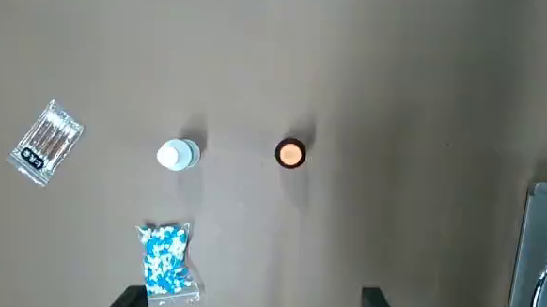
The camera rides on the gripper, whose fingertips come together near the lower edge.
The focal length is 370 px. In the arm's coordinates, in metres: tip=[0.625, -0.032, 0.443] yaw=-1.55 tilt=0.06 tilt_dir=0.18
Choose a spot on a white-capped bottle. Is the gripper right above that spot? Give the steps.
White-capped bottle: at (178, 153)
Going straight down, the gripper lands at: (278, 188)
Gap right in the image ≈ -0.138 m
Gap up in the image ≈ 0.059 m
Image right, in the arm's axes = (cos(yaw), sin(yaw)) = (cos(-1.55), sin(-1.55)) = (0.021, -1.000)
Image up, in the arm's axes = (-sin(yaw), cos(yaw)) = (1.000, 0.021)
Move = gap right × image right + gap up × image up = -0.138 × (0.021, -1.000) + 0.059 × (1.000, 0.021) = (0.056, 0.139) m
Target = tip + move = (0.625, -0.032) + (0.056, 0.139) = (0.681, 0.107) m
Distance to move = √(0.056² + 0.139²) = 0.150 m
Lined up (within 0.02 m)? 0.150 ≥ 0.02, so no
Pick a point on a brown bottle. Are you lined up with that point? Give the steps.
Brown bottle: at (289, 153)
Going straight down, the gripper lands at: (278, 188)
Gap right in the image ≈ 0.018 m
Gap up in the image ≈ 0.058 m
Image right, in the arm's axes = (cos(yaw), sin(yaw)) = (cos(-1.55), sin(-1.55)) = (0.021, -1.000)
Image up, in the arm's axes = (-sin(yaw), cos(yaw)) = (1.000, 0.021)
Move = gap right × image right + gap up × image up = 0.018 × (0.021, -1.000) + 0.058 × (1.000, 0.021) = (0.058, -0.017) m
Target = tip + move = (0.625, -0.032) + (0.058, -0.017) = (0.683, -0.049) m
Distance to move = √(0.058² + (-0.017)²) = 0.060 m
Lined up (within 0.02 m)? 0.060 ≥ 0.02, so no
